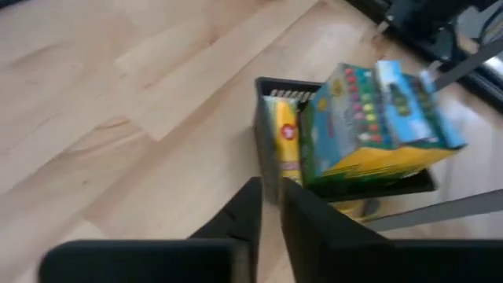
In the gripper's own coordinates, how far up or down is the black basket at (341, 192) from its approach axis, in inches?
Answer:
Move 2.6 inches down.
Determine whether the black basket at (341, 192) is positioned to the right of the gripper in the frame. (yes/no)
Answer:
Yes.
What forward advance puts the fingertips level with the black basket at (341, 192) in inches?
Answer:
Around 4.0 inches forward.
